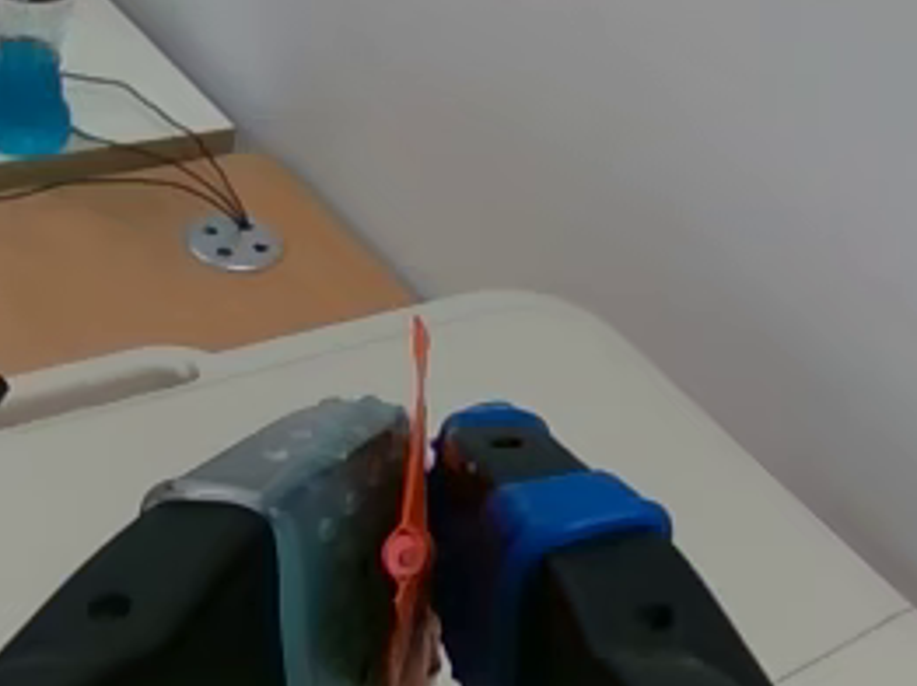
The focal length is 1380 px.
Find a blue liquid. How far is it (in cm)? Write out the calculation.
Pixel: (26, 110)
Opposite edges: (24, 40), (24, 155)
Apparent size = 155 - 40 = 115 px
True size ~ 8.9 cm
Depth = focal length * true size / apparent size = 1380 * 8.9 / 115 = 106.8 cm
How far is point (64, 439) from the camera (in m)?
0.58
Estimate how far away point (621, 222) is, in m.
0.89
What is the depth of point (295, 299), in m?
1.04
